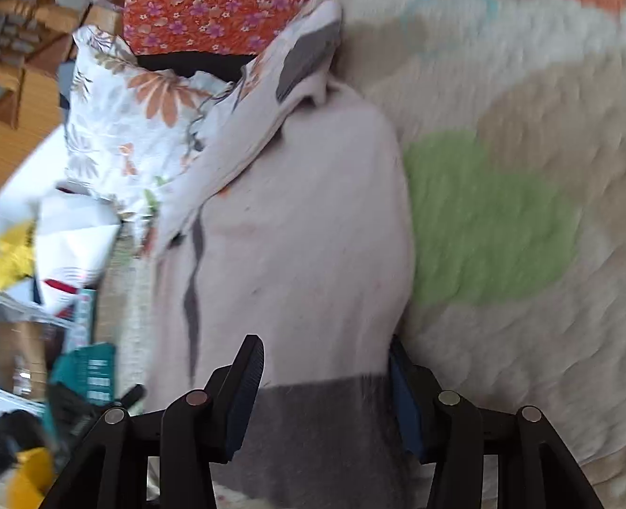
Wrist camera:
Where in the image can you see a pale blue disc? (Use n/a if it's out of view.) n/a
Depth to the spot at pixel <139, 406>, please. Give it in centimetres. Estimated at 31.5cm.
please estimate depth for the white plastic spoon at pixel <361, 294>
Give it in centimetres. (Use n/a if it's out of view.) n/a
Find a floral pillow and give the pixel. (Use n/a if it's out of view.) <134, 120>
